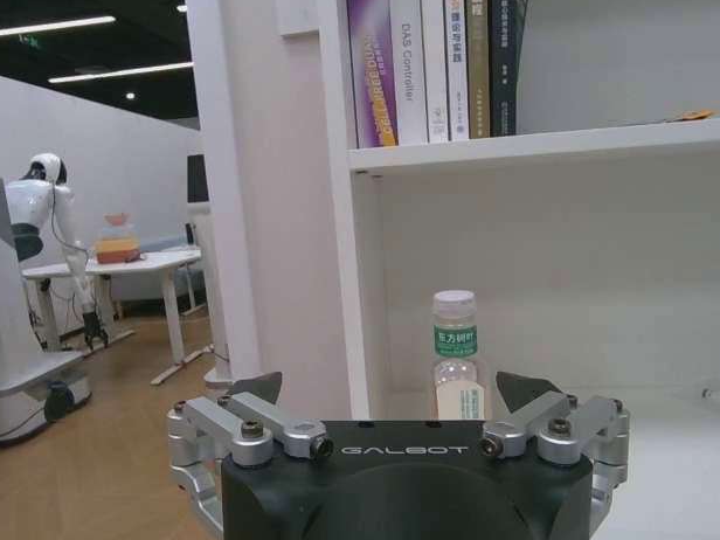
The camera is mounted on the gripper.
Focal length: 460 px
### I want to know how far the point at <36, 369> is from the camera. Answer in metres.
2.315

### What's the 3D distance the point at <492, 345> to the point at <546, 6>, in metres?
0.466

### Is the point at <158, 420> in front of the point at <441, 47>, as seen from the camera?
no

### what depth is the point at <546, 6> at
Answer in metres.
0.593

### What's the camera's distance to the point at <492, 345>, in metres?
0.680

